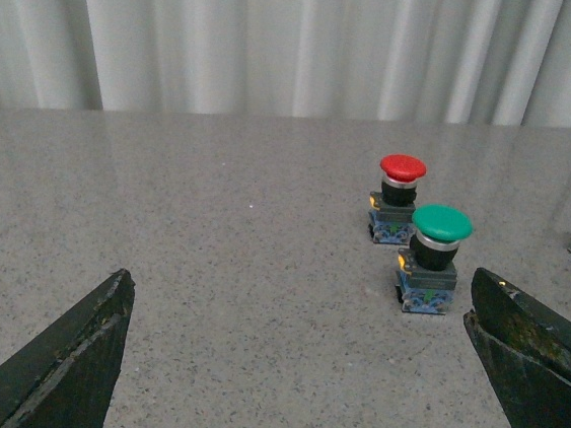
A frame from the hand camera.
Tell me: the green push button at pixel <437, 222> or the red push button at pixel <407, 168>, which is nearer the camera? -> The green push button.
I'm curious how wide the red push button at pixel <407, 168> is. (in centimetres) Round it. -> 4 centimeters.
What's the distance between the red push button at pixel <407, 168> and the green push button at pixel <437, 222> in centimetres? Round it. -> 8 centimeters.
